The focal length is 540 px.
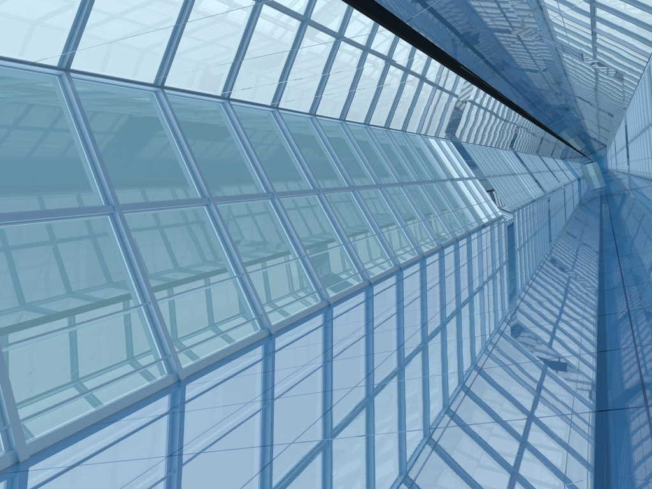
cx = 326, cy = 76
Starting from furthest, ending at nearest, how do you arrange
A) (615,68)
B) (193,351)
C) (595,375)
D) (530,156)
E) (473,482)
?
(530,156), (193,351), (615,68), (595,375), (473,482)

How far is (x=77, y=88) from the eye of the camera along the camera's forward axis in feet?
179

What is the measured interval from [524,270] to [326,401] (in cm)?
469

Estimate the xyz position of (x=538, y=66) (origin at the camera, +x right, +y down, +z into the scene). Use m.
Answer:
(5.25, -0.25, 13.29)

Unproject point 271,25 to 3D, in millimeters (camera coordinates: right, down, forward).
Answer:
(-681, -635, 6748)

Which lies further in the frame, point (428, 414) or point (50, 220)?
point (50, 220)

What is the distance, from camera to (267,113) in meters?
43.2

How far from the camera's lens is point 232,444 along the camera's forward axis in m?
3.60

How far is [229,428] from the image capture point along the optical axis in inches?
156

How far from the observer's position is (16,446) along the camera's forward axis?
15.2ft

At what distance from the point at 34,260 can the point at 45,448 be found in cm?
5512

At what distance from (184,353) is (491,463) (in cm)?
4843

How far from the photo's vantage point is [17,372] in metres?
49.2

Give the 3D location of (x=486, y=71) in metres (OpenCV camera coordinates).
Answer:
(3.44, -0.10, 11.53)

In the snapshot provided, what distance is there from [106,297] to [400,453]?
53.3 metres

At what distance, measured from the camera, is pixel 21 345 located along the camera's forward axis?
4981cm

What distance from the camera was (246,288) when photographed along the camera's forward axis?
847 cm

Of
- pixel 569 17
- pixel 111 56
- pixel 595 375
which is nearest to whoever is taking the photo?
pixel 595 375

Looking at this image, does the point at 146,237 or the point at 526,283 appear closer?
the point at 526,283

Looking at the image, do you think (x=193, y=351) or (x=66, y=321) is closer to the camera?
(x=193, y=351)

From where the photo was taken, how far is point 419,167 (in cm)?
3708

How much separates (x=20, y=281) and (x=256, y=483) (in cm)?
5902

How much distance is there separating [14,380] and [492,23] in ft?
191
